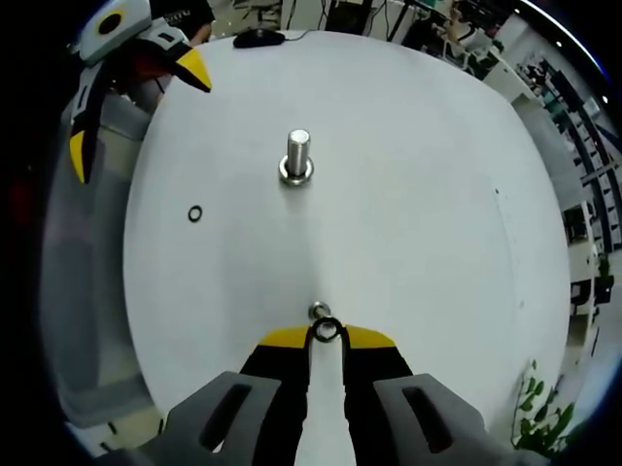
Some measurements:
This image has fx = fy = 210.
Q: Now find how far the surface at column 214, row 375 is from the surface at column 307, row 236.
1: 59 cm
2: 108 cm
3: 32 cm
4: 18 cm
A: 4
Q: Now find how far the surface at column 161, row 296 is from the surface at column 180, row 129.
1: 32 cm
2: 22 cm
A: 2
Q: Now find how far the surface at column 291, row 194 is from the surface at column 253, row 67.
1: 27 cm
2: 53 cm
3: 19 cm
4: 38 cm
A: 1
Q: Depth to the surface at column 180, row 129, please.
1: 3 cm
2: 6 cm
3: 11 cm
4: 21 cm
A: 4
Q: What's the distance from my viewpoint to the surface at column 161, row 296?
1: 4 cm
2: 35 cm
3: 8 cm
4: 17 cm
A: 4
